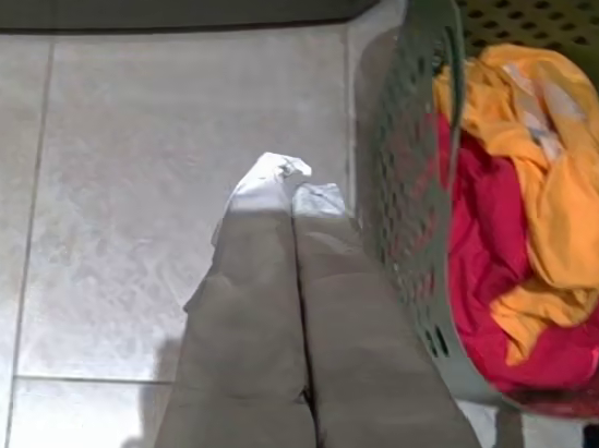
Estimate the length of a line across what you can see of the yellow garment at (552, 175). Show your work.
Physical size ≈ 27.0 cm
Edges: (531, 49), (577, 324)
Size in pixels = √((577 - 531)² + (324 - 49)²) = 279 px
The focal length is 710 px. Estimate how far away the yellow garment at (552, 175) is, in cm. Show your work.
Depth = focal length · physical size / size in pixels = 710 · 27.0 / 279 = 68.7 cm
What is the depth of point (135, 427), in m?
0.695
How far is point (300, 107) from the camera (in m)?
0.791
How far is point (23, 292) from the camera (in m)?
0.730
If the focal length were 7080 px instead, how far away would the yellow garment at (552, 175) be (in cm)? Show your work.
Depth = focal length · physical size / size in pixels = 7080 · 27.0 / 279 = 685.2 cm
